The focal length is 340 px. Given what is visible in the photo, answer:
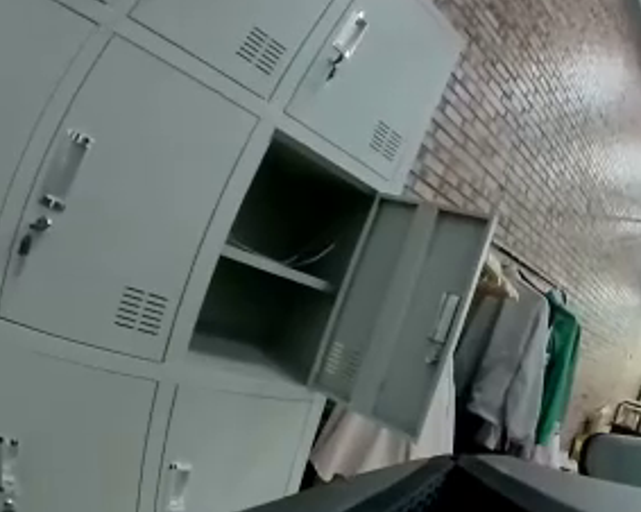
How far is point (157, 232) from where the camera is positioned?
53.4cm

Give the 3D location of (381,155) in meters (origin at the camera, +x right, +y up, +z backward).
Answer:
(0.115, 0.207, -0.687)

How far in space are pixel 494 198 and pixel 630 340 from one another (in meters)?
3.842

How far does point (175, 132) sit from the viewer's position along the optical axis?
52.8cm

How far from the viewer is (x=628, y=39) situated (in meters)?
2.193

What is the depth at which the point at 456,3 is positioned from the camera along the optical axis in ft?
4.033

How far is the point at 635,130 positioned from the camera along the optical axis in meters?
2.393

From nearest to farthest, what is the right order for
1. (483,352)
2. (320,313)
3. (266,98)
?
(266,98) < (320,313) < (483,352)

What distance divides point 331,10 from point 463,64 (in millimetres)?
960

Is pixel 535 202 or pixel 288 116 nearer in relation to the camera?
pixel 288 116

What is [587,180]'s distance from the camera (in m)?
1.942

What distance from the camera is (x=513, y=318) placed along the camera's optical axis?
1089 millimetres

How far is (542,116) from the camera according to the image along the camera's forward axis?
159.1cm

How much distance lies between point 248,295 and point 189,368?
404 mm

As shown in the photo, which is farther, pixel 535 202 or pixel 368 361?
pixel 535 202

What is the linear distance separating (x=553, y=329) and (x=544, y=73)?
1489mm

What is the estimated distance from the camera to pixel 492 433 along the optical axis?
100.6cm

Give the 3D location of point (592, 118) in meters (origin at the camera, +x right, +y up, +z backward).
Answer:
(1.897, 1.103, -1.897)

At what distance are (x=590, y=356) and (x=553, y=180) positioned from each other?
1.923 metres

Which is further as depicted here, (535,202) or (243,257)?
(535,202)

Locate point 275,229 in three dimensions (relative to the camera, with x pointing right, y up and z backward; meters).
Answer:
(-0.117, 0.067, -0.932)

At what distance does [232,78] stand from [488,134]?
4.140 ft

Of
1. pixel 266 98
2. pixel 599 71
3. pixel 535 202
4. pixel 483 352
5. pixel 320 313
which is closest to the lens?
pixel 266 98
